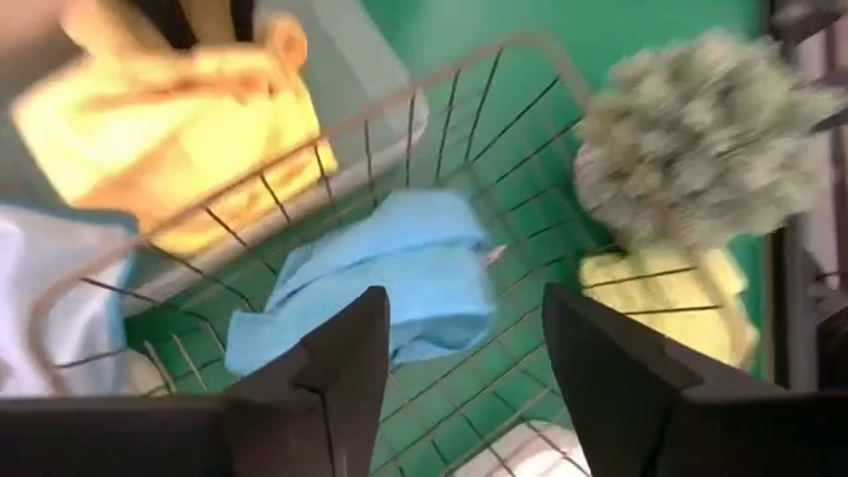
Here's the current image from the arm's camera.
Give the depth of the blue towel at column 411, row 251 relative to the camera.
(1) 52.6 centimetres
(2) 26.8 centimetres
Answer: 2
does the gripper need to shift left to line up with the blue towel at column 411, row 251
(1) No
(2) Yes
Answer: 2
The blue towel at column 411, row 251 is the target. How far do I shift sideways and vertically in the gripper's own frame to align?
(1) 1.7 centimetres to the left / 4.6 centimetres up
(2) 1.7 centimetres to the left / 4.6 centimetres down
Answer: 2
